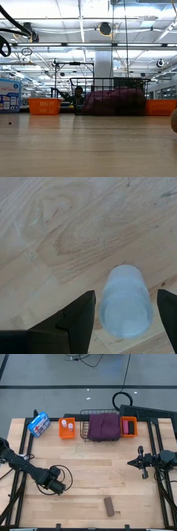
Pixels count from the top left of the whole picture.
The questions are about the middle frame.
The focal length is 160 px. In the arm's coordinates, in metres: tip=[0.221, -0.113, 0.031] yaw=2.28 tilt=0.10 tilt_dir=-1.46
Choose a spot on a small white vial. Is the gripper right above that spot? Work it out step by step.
Small white vial: pixel (125, 302)
Where the gripper would land: (126, 294)
Gap right in the picture ≈ -0.001 m
Gap up in the picture ≈ 0.001 m
Picture right, in the arm's axes = (cos(yaw), sin(yaw)) = (cos(2.28), sin(2.28)) = (-0.651, 0.759)
Picture up, in the arm's axes = (-sin(yaw), cos(yaw)) = (-0.759, -0.651)
Move = gap right × picture right + gap up × picture up = -0.001 × (-0.651, 0.759) + 0.001 × (-0.759, -0.651) = (0.000, -0.001) m
New position = tip + move = (0.221, -0.113) + (0.000, -0.001) = (0.221, -0.114) m
Distance to move = √(0.000² + (-0.001)²) = 0.001 m
Lined up (within 0.02 m)? 0.001 < 0.02, so yes
